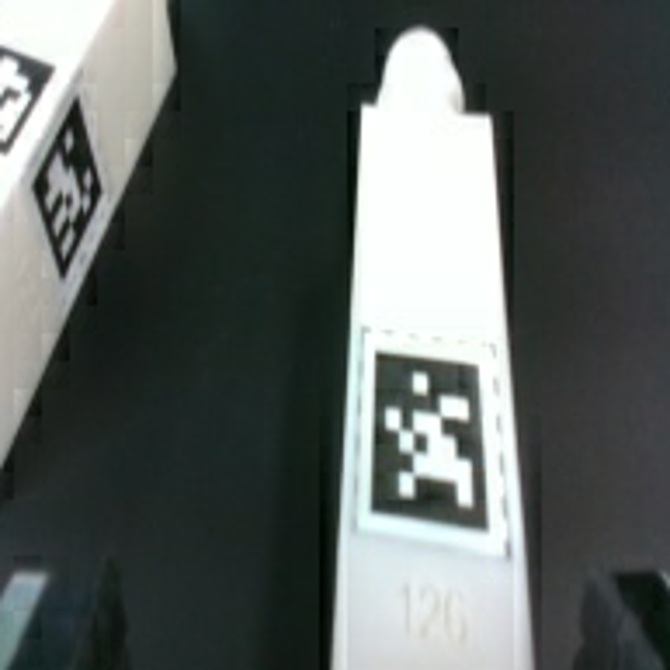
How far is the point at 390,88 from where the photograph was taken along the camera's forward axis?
0.470 feet

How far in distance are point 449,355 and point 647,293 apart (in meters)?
0.079

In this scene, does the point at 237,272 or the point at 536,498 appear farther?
the point at 237,272

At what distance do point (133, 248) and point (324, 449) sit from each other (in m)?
0.067

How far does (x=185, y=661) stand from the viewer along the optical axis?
114mm

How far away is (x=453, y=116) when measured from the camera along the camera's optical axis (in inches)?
5.15

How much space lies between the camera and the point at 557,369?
14.1 cm

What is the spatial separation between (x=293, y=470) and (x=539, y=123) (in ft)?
0.342

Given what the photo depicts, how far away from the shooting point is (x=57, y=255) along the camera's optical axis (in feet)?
0.459

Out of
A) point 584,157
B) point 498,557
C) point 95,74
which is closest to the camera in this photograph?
point 498,557

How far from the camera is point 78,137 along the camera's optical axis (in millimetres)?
142

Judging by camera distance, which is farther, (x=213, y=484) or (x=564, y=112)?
(x=564, y=112)

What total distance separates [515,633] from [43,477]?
4.21 inches

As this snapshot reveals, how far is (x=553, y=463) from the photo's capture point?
5.18 inches

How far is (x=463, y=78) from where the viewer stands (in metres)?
0.184

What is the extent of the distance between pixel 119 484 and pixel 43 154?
4.8 cm

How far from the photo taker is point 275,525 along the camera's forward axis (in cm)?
12.5

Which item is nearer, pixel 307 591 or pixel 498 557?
pixel 498 557

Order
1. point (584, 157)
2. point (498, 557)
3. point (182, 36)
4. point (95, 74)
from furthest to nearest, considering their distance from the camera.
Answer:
point (182, 36), point (584, 157), point (95, 74), point (498, 557)

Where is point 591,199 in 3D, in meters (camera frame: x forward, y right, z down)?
(0.164, 0.076, -0.023)

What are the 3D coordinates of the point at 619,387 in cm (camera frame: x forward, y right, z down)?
(14.0, 7.1, 0.7)

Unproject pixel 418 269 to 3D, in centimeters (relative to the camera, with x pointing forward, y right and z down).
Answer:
(11.3, 1.7, -0.8)

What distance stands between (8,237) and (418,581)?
101 mm
